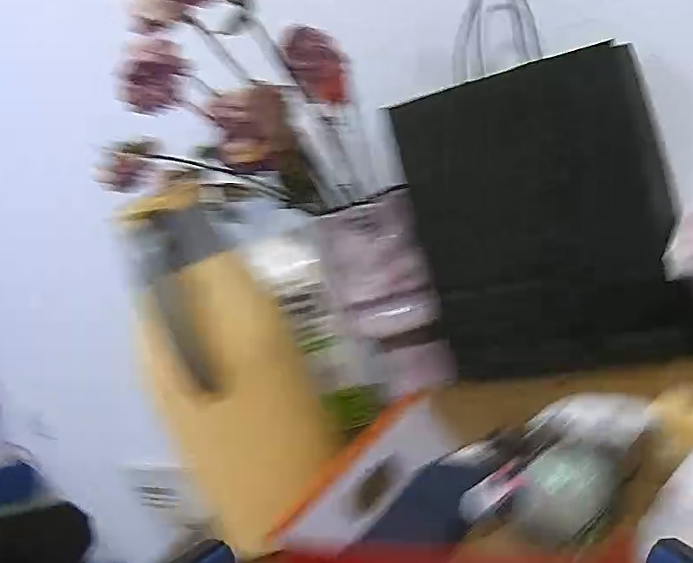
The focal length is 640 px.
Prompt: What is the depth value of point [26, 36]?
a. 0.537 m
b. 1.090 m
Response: b

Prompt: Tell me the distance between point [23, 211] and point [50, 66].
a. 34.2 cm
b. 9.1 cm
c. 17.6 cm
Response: a

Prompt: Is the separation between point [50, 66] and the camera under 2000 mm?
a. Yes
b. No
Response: a

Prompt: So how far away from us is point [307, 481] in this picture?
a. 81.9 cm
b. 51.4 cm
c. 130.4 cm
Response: b

